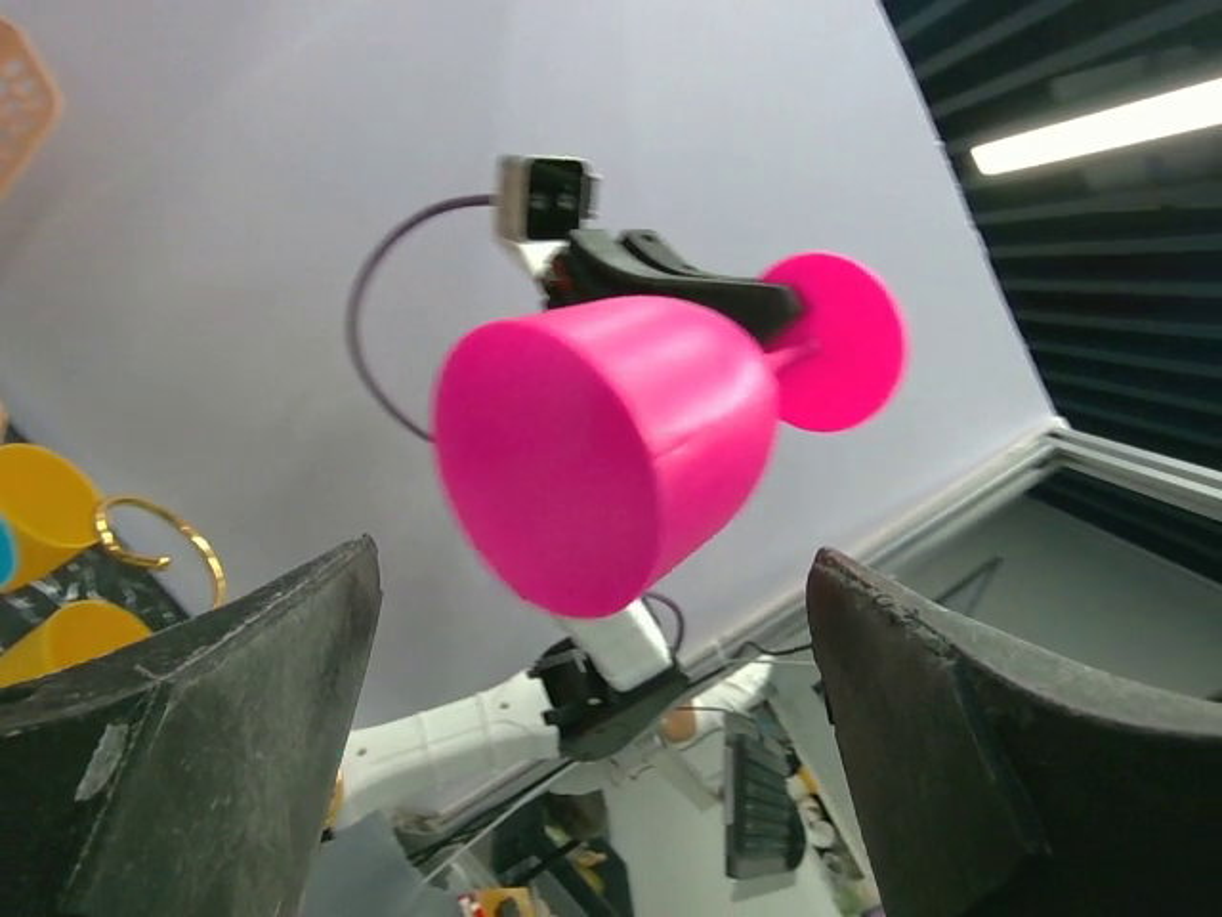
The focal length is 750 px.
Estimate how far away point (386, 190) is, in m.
0.749
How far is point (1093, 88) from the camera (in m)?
2.118
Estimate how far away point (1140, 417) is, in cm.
280.9
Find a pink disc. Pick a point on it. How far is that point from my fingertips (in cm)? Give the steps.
Where the fingertips would meet: pixel (588, 559), depth ~ 14.9 cm
Pink disc: pixel (837, 363), depth ~ 30.1 cm
Ahead = object depth - fingertip depth = 30.1 - 14.9 = 15.2 cm
Right of the fingertips ~ 9.8 cm
Down from the fingertips ~ -5.9 cm
Distance = sqrt(ahead**2 + right**2 + down**2) = sqrt(15.2**2 + 9.8**2 + (-5.9)**2) = 19.0 cm
